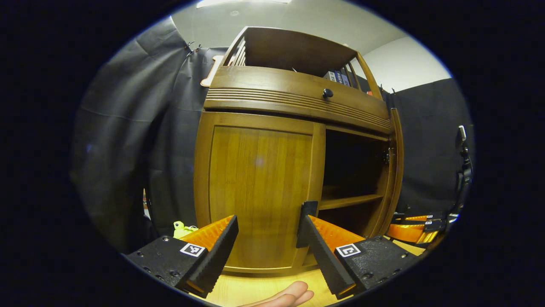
### How far into the scene is pixel (325, 125), counting from the camera?
Approximately 28.3 cm

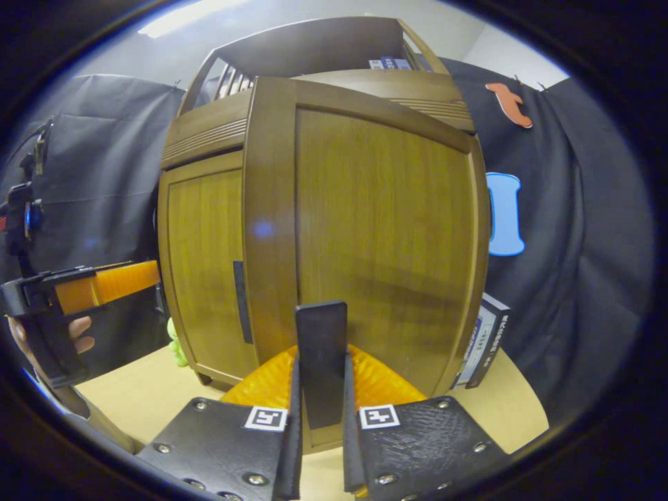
### How far into the scene is pixel (339, 158), counting from the camera?
Approximately 16.2 cm

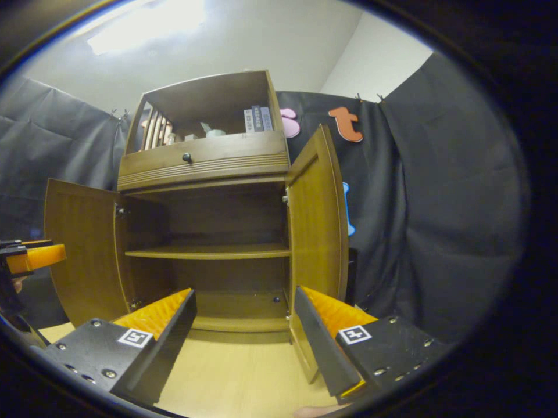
### How far into the scene is pixel (224, 147), counting from the camera?
Approximately 51.0 cm

